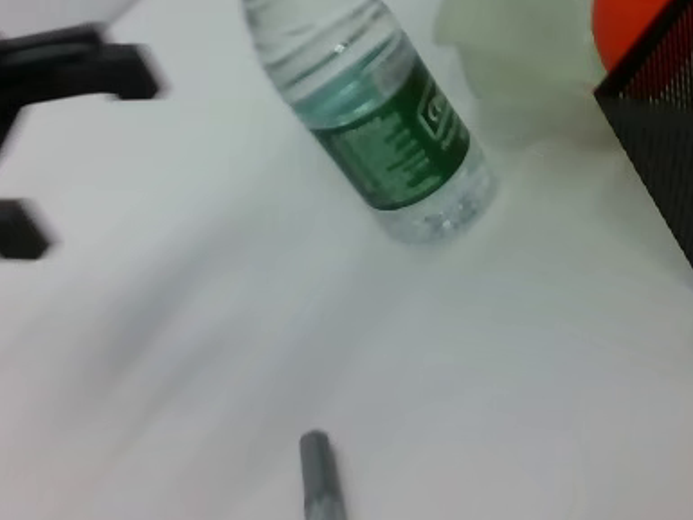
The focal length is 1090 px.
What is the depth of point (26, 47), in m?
0.416
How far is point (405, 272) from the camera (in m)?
0.499
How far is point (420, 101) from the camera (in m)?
0.470
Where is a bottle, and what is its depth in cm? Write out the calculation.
Location: (371, 107)
Endpoints: (290, 106), (399, 24)
Size in pixels = sqrt((399 - 290)^2 + (106 - 24)^2) = 136 px
Real size ≈ 5.8 cm
Depth = focal length * real size / size in pixels = 1090 * 5.8 / 136 = 46.5 cm
